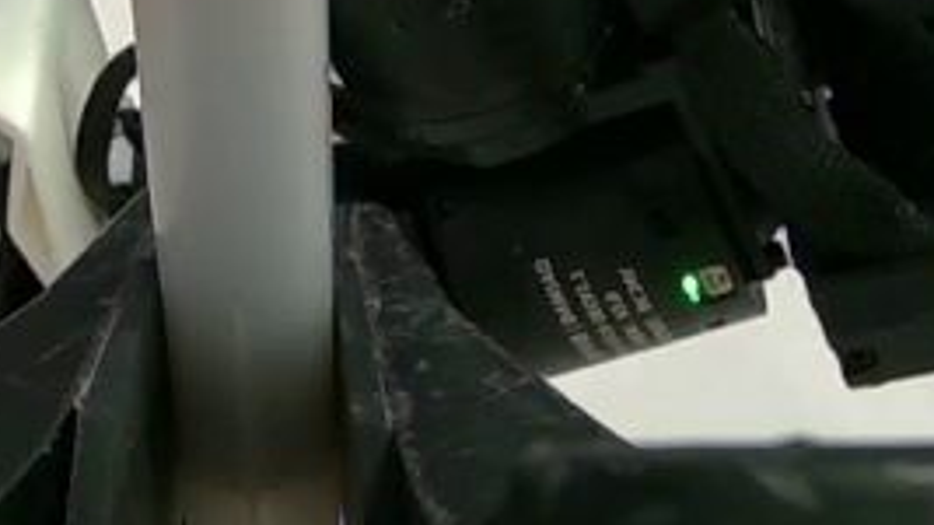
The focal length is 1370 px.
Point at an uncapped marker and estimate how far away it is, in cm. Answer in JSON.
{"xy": [232, 92], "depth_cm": 9.5}
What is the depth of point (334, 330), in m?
0.102
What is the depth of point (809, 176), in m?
0.201
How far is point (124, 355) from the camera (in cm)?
9.8
